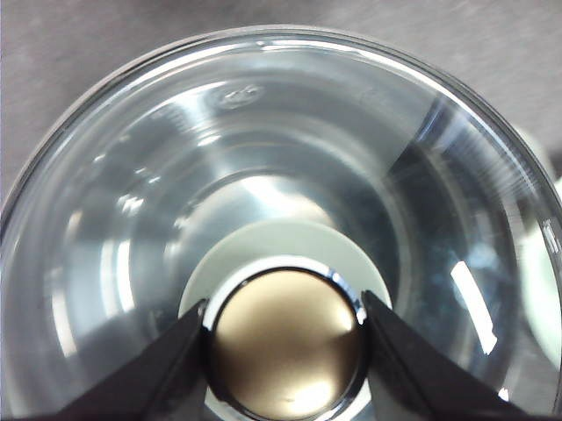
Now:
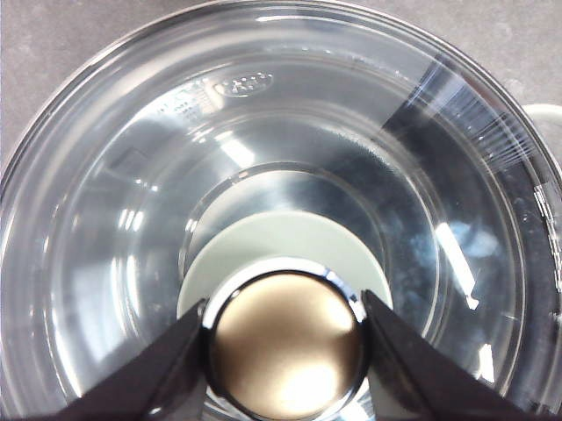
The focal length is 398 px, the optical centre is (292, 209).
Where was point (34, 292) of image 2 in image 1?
[35, 276]
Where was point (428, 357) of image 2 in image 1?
on the gripper
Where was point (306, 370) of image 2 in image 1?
moved
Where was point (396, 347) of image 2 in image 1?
on the gripper
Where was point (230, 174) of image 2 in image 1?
[215, 180]
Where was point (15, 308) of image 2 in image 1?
[17, 290]
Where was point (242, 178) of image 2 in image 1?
[226, 184]
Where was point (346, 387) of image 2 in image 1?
moved
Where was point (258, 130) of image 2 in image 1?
[243, 140]
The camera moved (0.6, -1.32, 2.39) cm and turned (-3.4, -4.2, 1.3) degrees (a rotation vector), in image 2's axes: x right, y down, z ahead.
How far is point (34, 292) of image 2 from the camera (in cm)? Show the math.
Same point in image 1: (35, 276)
Lens distortion: small
Corrected for the turn = (35, 276) rotated by (3.4, 4.2, -1.3) degrees = (78, 255)
Parallax in x = 78 - 34 = 44 px
Pixels from centre = 78 - 292 = -214 px
Depth = (focal length · move right - pixels from centre · move ahead) / parallax = (398 · 0.6 - (-214) · 2.39) / 44 = (238.8 - (-511.46)) / 44 = 750.26 / 44 = 17.1 cm
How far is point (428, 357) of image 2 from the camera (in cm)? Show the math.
Same point in image 1: it moves with the camera, so can't triangulate
Estimated depth ≈ 8.9 cm
